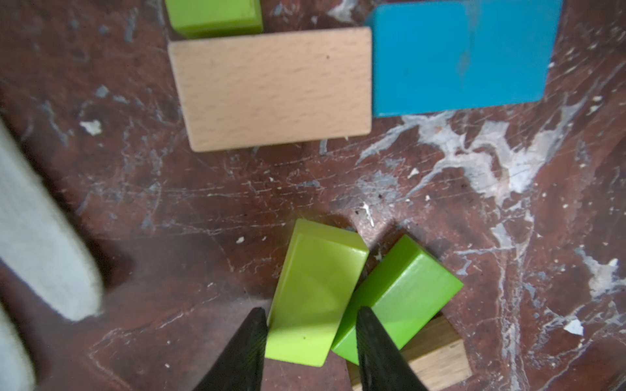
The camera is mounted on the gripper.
The depth of the point at (279, 141) is 2.8 in.
The range from the camera to the lime block at pixel (315, 290) is 3.5 in.
Relative to the camera, the point at (409, 123) sits at a depth of 3.5 in.
distance from the lime block at pixel (315, 290) to the point at (494, 318) is roughly 4.5 in
